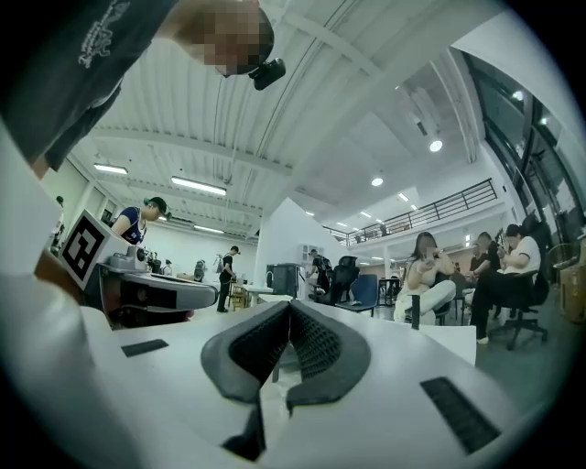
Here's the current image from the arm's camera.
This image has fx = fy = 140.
The z-distance from the camera to the spot at pixel x=343, y=278 is 1.80 m.
Between the spot at pixel x=341, y=268 and the spot at pixel x=190, y=196, the object deeper in the scene is the spot at pixel x=190, y=196.
The photo places the spot at pixel x=208, y=294 at a depth of 0.13 m.
Measured from the camera, the spot at pixel x=217, y=174 sits behind the spot at pixel x=316, y=125 by 0.93 m.
The distance from the camera to the spot at pixel x=308, y=136 is 1.70 m.
